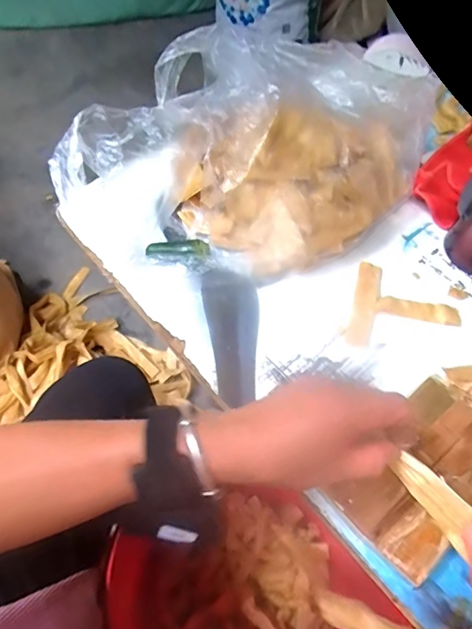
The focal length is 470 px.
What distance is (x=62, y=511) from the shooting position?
0.270 metres

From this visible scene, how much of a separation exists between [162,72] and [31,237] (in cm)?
77.9

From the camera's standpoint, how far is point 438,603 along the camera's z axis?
0.324 meters

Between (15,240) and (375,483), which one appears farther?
(15,240)

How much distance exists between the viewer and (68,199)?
0.453m

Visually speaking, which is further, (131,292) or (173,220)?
(173,220)

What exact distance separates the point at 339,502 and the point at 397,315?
0.198 m

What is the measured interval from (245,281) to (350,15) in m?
1.612

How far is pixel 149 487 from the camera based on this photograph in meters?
0.273

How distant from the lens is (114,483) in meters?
0.272

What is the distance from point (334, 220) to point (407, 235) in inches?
4.01

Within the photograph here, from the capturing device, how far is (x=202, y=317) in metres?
0.443

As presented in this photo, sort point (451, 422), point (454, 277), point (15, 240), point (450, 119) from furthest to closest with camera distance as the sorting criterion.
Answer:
point (15, 240) > point (450, 119) > point (454, 277) > point (451, 422)

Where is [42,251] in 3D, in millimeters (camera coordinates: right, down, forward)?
(-502, -164, 1208)

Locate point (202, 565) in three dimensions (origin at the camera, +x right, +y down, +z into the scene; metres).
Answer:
(-0.045, 0.343, 0.635)

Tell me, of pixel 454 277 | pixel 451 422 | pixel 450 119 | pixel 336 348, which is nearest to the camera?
pixel 451 422

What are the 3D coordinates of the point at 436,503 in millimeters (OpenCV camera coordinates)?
(134, 127, 312)

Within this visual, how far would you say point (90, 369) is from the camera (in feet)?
1.728

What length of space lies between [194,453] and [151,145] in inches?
12.30

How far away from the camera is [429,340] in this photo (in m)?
0.446

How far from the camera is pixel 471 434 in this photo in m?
0.320

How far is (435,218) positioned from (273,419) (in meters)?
0.367

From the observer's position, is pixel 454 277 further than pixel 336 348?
Yes
